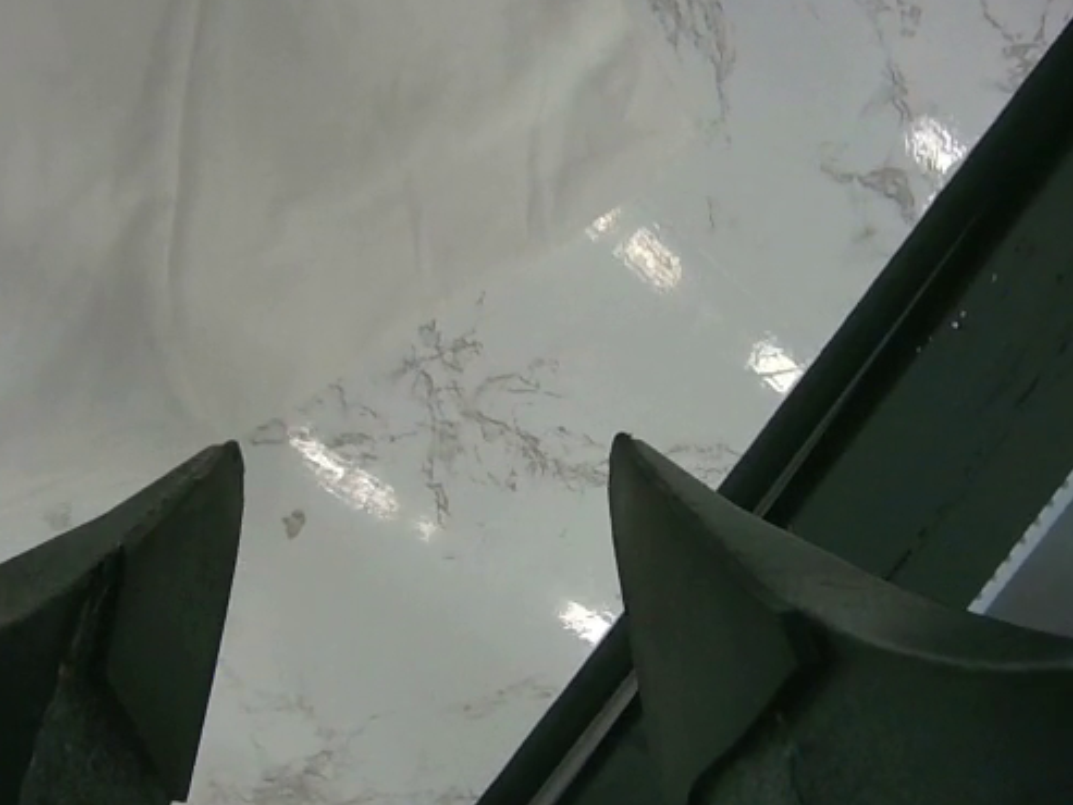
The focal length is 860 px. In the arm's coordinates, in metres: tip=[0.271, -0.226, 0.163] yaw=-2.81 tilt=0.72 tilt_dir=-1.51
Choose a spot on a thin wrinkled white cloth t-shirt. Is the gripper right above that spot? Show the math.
Thin wrinkled white cloth t-shirt: pixel (118, 120)
Where the gripper would land: (332, 327)
Error right in the picture ≈ -0.064 m
Error up in the picture ≈ 0.067 m
Picture right, in the arm's axes = (cos(yaw), sin(yaw)) = (cos(-2.81), sin(-2.81)) = (-0.946, -0.326)
Picture up, in the arm's axes = (-sin(yaw), cos(yaw)) = (0.326, -0.946)
Move = error right × picture right + error up × picture up = -0.064 × (-0.946, -0.326) + 0.067 × (0.326, -0.946) = (0.082, -0.043) m
New position = tip + move = (0.271, -0.226) + (0.082, -0.043) = (0.353, -0.269) m
Length of the move = √(0.082² + (-0.043)²) = 0.093 m
Lined up (within 0.02 m)? 0.093 ≥ 0.02, so no
